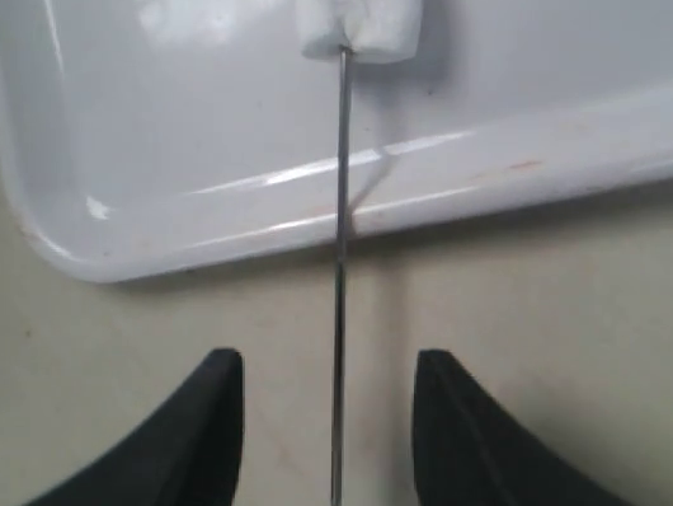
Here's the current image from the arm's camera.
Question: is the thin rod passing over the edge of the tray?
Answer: yes, the rod crosses over the tray's edge.

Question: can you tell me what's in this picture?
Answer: a thin metal rod with a white piece at its top end reaches over the edge of a shiny white tray on a beige surface, with two dark gripper fingers at the bottom.

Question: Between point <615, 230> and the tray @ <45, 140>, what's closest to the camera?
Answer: Point <615, 230> is nearer the lens.

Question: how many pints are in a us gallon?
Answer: 8 pints

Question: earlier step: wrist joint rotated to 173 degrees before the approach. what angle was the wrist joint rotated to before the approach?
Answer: it was rotated to 173 degrees.

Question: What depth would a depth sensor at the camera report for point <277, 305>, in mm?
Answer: About 162 mm.

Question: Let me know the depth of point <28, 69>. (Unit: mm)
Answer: About 178 mm from the camera.

